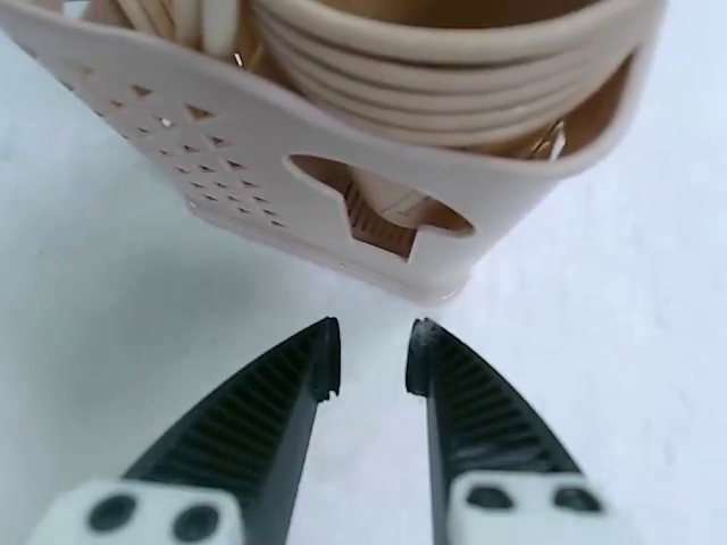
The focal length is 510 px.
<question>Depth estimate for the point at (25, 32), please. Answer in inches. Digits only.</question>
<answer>4.5</answer>
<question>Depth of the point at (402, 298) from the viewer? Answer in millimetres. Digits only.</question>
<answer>238</answer>
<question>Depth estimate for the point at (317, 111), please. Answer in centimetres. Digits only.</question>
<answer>9.1</answer>
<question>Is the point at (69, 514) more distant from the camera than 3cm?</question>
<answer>Yes.</answer>
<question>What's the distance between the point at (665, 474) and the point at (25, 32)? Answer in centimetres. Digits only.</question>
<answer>26.6</answer>
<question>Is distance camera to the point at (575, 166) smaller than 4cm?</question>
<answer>No.</answer>
